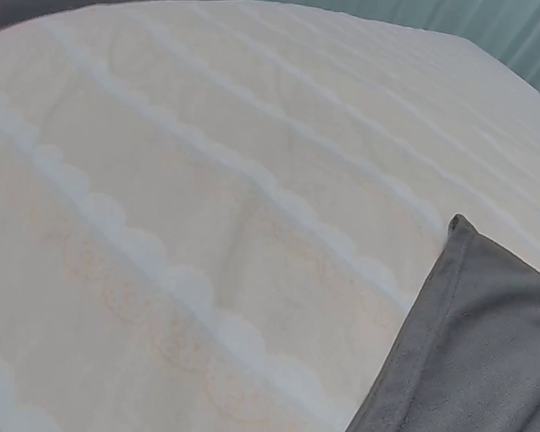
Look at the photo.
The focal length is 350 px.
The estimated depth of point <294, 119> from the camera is 27.9cm.
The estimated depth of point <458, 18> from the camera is 136.3cm.
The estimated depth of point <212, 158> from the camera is 21.9cm.
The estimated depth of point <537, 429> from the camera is 11.8cm.
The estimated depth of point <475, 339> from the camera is 15.5cm.
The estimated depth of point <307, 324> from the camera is 15.0cm.
